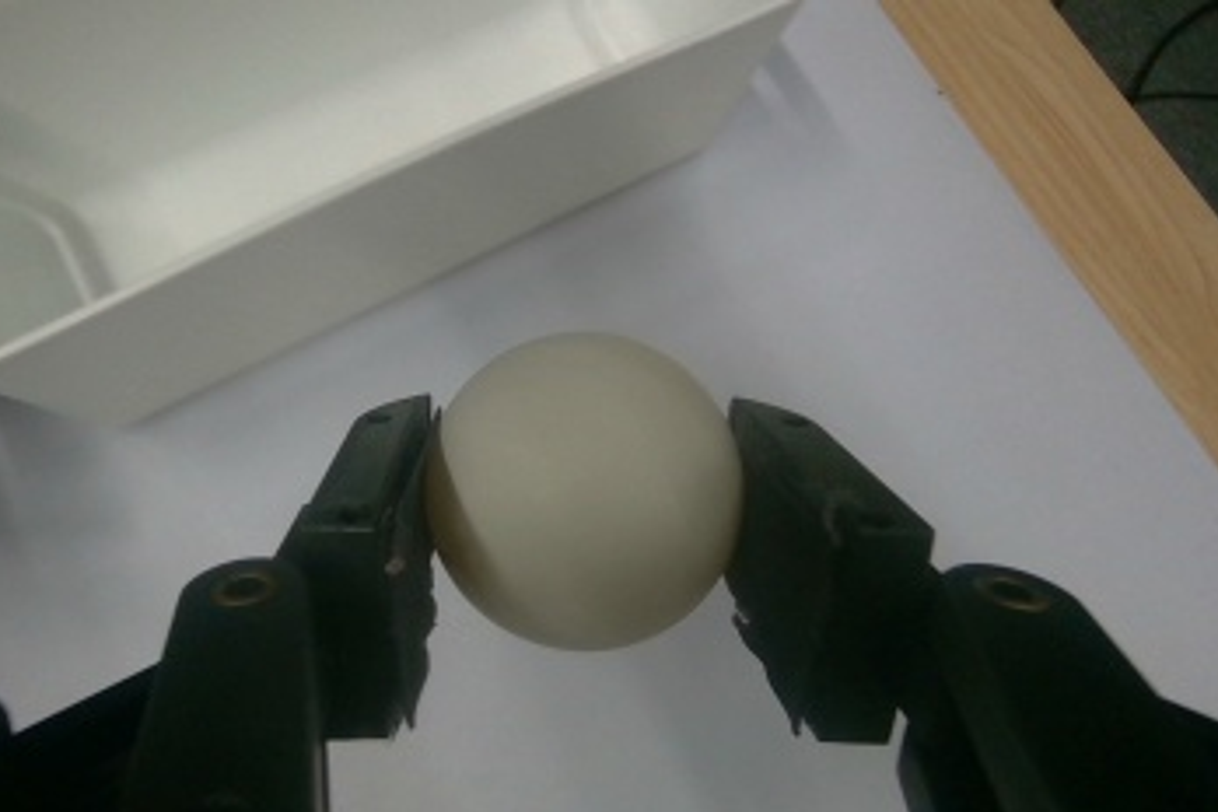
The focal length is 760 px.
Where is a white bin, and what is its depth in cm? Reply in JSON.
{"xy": [197, 173], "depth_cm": 29.3}
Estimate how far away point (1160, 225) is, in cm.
33.4
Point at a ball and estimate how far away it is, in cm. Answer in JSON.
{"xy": [582, 463], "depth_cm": 8.9}
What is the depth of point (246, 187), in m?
0.294
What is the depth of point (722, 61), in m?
0.231
